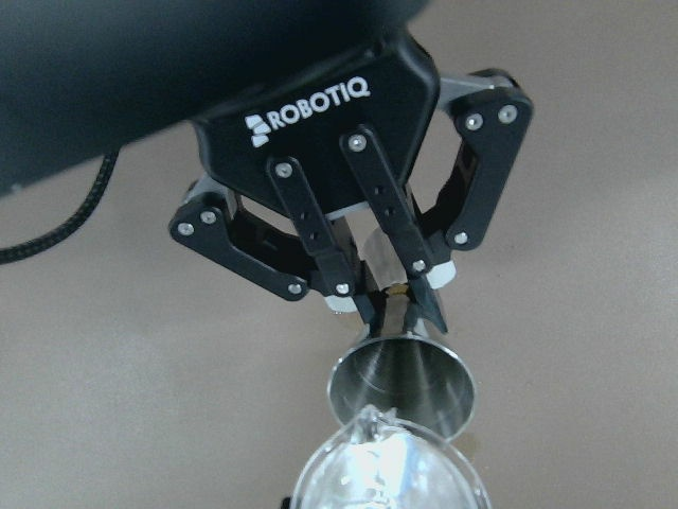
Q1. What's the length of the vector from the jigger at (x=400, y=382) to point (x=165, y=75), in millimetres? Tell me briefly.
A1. Approximately 130 millimetres.

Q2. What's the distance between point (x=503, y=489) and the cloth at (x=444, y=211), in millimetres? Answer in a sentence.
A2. The camera can't see the cloth from here.

